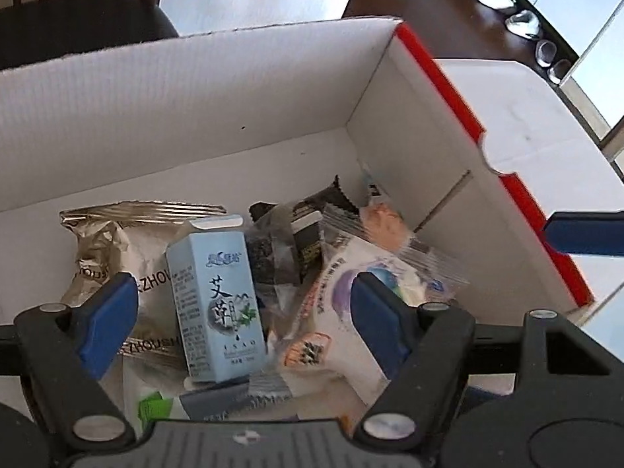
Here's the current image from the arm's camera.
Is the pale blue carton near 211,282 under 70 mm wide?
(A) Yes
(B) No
A

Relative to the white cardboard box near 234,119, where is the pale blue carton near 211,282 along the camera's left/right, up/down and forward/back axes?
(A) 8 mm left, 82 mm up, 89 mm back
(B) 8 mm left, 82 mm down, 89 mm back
B

